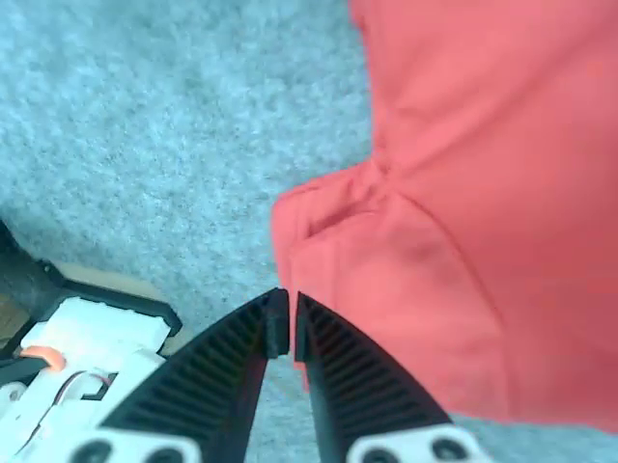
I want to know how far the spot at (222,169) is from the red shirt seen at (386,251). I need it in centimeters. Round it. About 7 centimeters.
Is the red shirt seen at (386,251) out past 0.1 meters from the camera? Yes.
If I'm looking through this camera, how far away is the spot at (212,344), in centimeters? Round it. About 10 centimeters.
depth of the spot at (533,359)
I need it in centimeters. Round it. About 18 centimeters.
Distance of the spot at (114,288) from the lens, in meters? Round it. About 0.22 meters.
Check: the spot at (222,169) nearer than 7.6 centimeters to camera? No.
